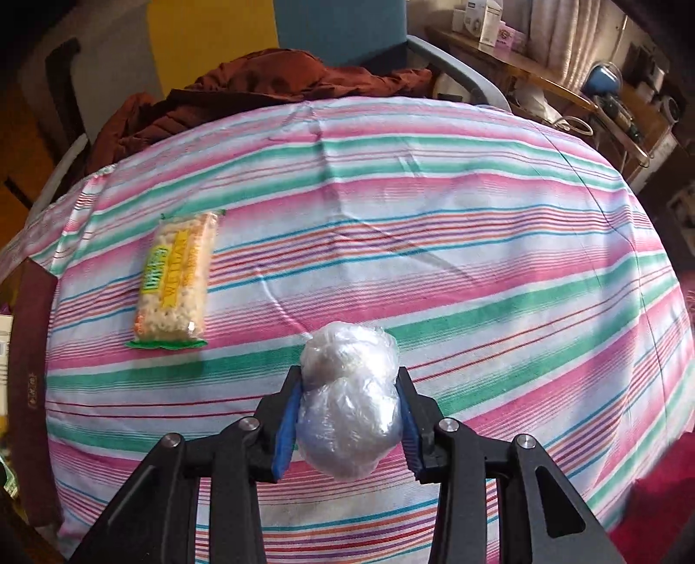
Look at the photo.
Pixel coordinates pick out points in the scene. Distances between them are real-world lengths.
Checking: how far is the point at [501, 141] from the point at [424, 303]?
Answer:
24.8 cm
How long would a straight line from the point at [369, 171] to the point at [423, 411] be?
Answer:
18.9 cm
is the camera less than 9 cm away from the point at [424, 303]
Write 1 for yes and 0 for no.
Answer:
0
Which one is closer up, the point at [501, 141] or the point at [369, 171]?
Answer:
The point at [369, 171]
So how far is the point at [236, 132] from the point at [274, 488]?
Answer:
32.6 cm
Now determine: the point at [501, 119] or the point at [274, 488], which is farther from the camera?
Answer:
The point at [501, 119]
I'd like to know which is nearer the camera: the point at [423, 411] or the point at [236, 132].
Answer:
The point at [423, 411]
